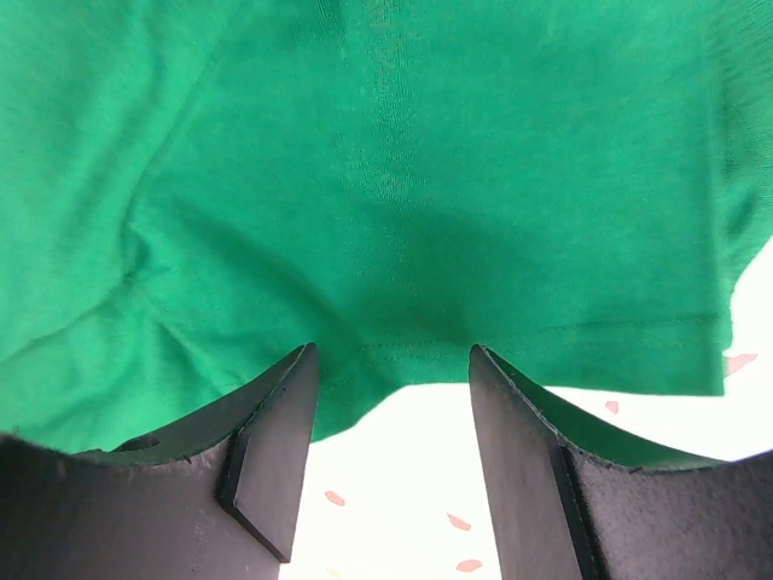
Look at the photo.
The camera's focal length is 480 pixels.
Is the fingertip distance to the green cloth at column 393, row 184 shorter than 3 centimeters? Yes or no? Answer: no
